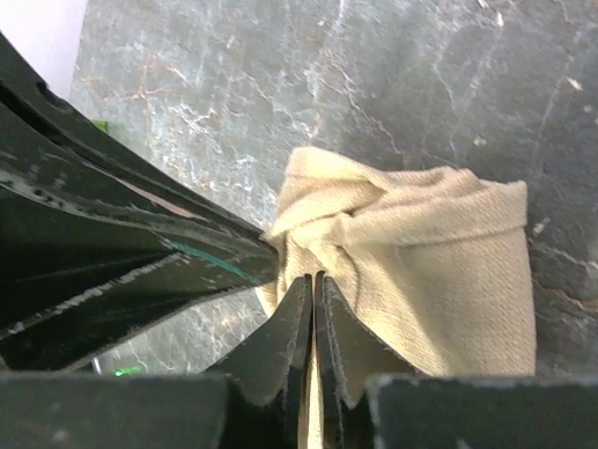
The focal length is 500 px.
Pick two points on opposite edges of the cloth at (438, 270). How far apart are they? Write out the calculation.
Real size ≈ 7.6 cm
Opposite edges: (277, 247), (530, 284)
Size in the image = sqrt((530 - 277)^2 + (284 - 247)^2) = 256 px
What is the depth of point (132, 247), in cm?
12.8
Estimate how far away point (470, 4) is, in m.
0.145
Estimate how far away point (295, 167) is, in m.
0.166
